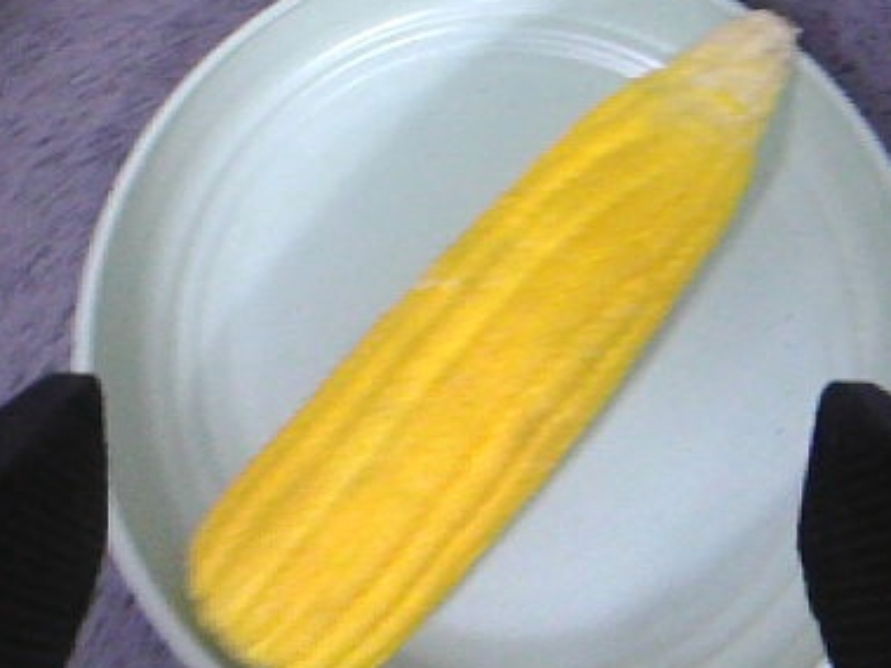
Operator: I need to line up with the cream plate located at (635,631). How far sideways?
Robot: 36 millimeters right.
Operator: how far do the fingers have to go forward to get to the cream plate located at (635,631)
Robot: 93 millimeters.
